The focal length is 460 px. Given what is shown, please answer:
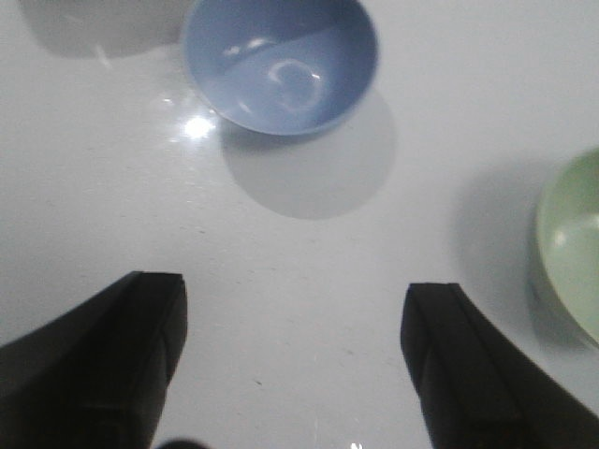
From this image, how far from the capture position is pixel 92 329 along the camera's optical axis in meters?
0.08

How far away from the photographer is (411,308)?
10.4 centimetres

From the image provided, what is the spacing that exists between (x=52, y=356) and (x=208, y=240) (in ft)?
0.82

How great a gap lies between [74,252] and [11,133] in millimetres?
110

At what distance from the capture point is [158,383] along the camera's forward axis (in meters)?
0.09

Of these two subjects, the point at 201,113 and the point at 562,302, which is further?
the point at 201,113

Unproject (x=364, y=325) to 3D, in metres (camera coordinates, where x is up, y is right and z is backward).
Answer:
(-0.082, 0.043, -0.308)

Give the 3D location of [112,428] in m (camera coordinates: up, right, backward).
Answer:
(-0.036, -0.030, -0.073)

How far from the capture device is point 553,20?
386 mm

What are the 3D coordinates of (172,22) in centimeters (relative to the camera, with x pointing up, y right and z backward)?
(15.0, -10.6, -38.3)

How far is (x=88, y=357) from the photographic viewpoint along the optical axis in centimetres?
8.0

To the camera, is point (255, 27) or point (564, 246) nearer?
point (564, 246)

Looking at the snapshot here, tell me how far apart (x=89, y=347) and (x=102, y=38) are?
359 millimetres

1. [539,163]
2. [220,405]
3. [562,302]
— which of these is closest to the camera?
[562,302]

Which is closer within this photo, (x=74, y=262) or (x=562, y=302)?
(x=562, y=302)

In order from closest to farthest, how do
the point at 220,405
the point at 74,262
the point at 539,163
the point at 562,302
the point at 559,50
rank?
1. the point at 562,302
2. the point at 220,405
3. the point at 74,262
4. the point at 539,163
5. the point at 559,50

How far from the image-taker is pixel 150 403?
0.09m

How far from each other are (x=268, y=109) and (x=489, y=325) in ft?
0.95

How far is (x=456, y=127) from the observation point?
0.35 m

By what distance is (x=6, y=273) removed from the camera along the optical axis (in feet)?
1.04

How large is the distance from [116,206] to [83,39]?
5.88 inches

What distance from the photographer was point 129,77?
366 mm

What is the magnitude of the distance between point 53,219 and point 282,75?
0.20 meters
